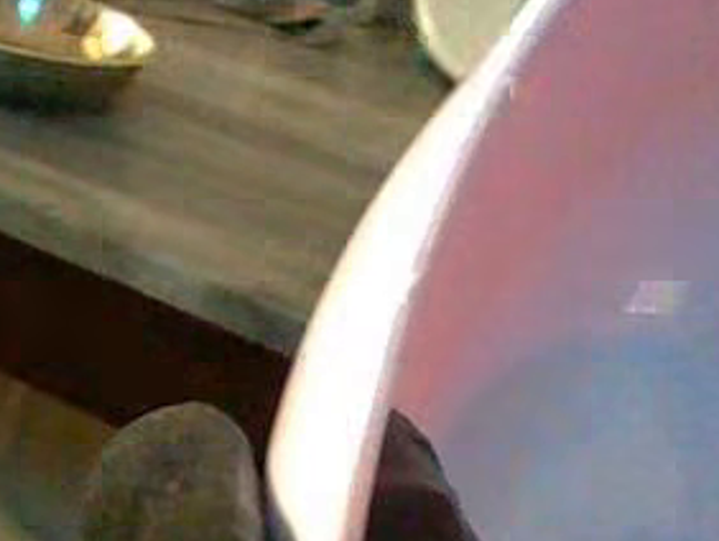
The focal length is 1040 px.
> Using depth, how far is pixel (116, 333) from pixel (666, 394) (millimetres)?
Just about 277mm.
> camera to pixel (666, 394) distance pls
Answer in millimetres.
135mm or so.
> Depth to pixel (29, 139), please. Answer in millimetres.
It's 401mm away.
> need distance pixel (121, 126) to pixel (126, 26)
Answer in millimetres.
My estimate is 63mm.
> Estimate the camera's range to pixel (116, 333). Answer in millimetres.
Approximately 381mm.
